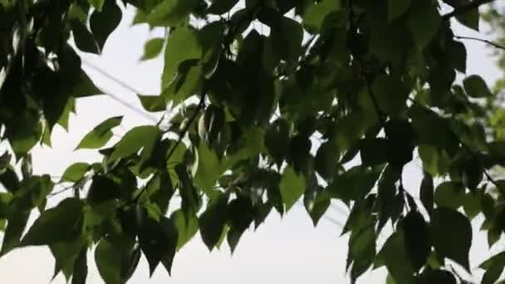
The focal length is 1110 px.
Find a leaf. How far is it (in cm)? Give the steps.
Location: (449, 229)
Endpoints: (441, 207), (468, 270)
Size in the image = sqrt((468 - 441)^2 + (270 - 207)^2) = 69 px
True size ≈ 7.5 cm
Distance from the camera = focal length * true size / size in the image = 1110 * 7.5 / 69 = 120.7 cm
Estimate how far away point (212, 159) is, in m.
1.377
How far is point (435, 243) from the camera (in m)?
1.212
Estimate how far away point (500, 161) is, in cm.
148.9
